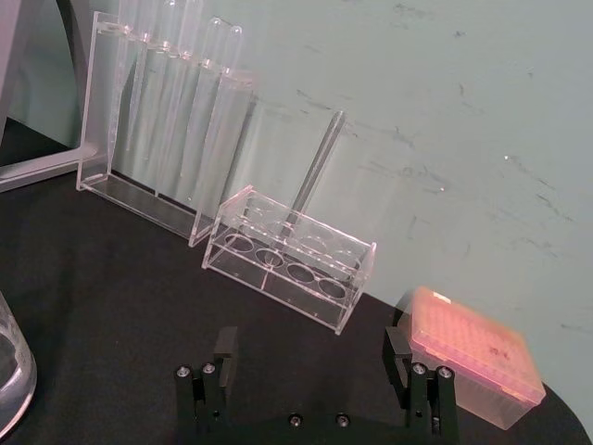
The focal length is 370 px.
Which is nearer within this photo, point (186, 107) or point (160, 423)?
point (160, 423)

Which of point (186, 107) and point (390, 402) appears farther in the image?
point (186, 107)

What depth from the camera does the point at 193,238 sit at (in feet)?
1.28

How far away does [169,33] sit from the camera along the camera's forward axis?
1.133 ft

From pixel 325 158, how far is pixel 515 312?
0.27 m

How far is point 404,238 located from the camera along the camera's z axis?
0.40 m

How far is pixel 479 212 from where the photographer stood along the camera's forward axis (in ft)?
1.21

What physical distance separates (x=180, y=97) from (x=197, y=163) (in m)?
0.08

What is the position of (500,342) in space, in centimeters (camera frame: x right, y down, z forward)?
(20.0, 11.6, 35.0)

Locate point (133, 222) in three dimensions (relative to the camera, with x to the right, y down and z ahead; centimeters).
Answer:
(-17.4, -0.1, 39.5)

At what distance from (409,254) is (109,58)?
14.79 inches

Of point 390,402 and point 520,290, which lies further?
point 520,290

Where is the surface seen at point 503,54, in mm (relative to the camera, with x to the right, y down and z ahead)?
(182, -147, 314)

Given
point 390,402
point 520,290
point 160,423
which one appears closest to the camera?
point 160,423

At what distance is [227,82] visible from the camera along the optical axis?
1.096 ft

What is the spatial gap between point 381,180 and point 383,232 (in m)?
0.06

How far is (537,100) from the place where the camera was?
1.047ft

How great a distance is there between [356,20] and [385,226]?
0.21 m

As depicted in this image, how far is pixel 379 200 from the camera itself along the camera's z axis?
15.53 inches

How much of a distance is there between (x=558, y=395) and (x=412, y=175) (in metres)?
0.30

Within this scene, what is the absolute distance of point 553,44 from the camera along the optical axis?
0.991 ft

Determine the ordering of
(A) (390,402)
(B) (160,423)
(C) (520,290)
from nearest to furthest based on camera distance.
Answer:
(B) (160,423), (A) (390,402), (C) (520,290)

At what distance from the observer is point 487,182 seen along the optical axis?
355 millimetres
